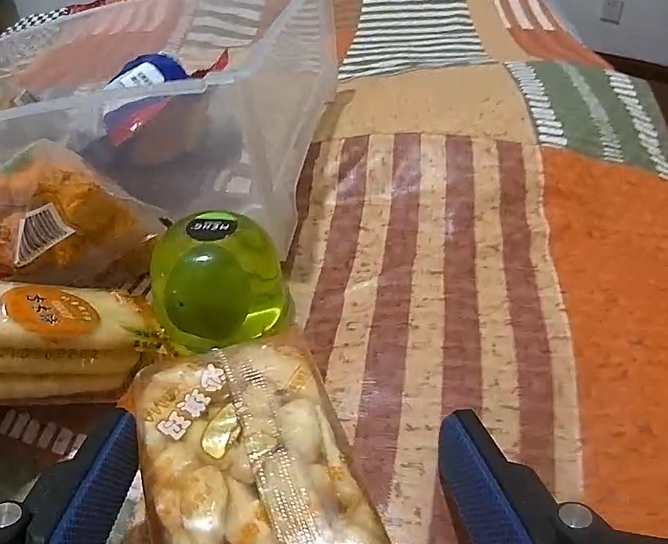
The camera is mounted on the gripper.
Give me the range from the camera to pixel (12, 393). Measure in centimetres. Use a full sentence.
In this image, the depth of pixel (12, 393) is roughly 11.0 centimetres.
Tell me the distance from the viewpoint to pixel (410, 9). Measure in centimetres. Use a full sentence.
Pixel (410, 9) is at a depth of 49.3 centimetres.
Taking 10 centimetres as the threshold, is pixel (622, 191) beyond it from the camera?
yep
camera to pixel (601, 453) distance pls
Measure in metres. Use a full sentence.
Pixel (601, 453) has a depth from the camera of 0.123 metres.
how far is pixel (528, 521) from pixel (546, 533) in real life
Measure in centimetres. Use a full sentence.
The segment joining pixel (546, 533) and pixel (528, 521) has a length of 0.4 centimetres.
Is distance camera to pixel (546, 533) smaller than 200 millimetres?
yep
